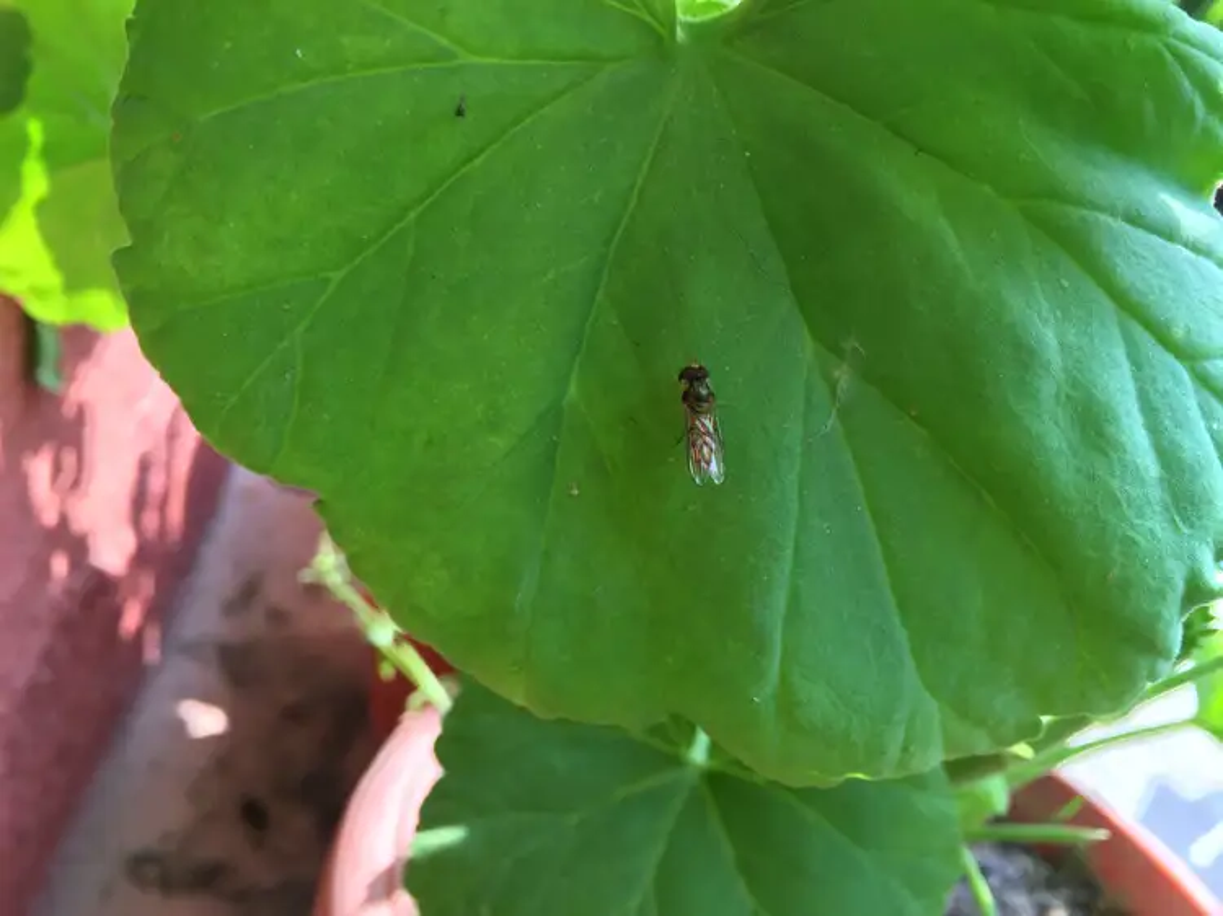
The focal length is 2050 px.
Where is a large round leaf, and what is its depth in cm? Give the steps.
Pixel: (662, 830)
Endpoints: (423, 810), (956, 859)
Span in the image = √((956 − 423)² + (859 − 810)²) = 535 px
Physical span ≈ 5.1 cm
Distance from the camera = focal length × physical span / span in the image = 2050 × 5.1 / 535 = 19.5 cm
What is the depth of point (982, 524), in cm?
16.4
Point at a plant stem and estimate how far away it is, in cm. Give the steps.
Pixel: (375, 621)
Endpoints: (317, 553), (449, 711)
Span in the image = √((449 − 317)² + (711 − 553)²) = 206 px
Physical span ≈ 2.4 cm
Distance from the camera = focal length × physical span / span in the image = 2050 × 2.4 / 206 = 23.9 cm
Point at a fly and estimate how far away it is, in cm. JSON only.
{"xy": [702, 426], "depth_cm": 16.1}
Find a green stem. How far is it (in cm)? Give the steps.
Pixel: (1085, 748)
Endpoints: (1006, 776), (1191, 719)
Span in the image = √((1191 − 1006)² + (776 − 719)²) = 194 px
Physical span ≈ 2.0 cm
Distance from the camera = focal length × physical span / span in the image = 2050 × 2.0 / 194 = 21.1 cm
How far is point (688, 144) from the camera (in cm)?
16.9
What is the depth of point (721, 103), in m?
0.17
